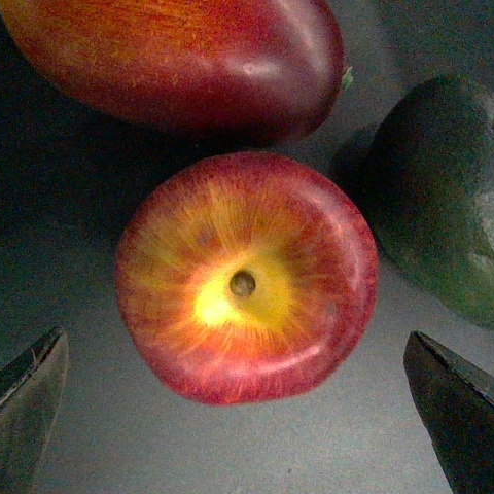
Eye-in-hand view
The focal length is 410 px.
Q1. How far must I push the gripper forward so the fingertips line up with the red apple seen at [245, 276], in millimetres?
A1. about 8 millimetres

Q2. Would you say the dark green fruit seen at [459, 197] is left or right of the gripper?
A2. right

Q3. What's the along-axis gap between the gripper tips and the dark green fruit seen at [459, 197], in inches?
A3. about 1.3 inches

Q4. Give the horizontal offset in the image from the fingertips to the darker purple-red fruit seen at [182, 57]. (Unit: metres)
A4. left: 0.013 metres

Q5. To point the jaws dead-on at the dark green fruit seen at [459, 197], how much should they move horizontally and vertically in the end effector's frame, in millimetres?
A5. right: 66 millimetres, then up: 25 millimetres

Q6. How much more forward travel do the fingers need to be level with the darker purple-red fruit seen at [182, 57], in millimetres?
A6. about 35 millimetres

